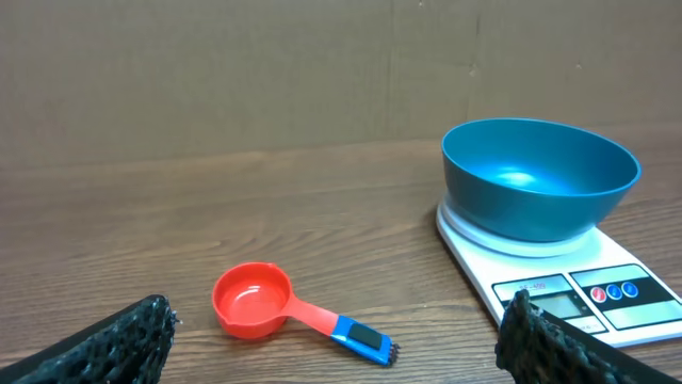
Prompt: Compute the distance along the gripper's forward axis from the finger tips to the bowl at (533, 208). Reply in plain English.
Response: That'd be 17.2 cm.

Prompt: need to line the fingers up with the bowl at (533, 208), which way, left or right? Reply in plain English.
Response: From what I can see, right.

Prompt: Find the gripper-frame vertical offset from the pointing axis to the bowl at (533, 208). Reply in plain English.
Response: You'd move 6.0 cm down.

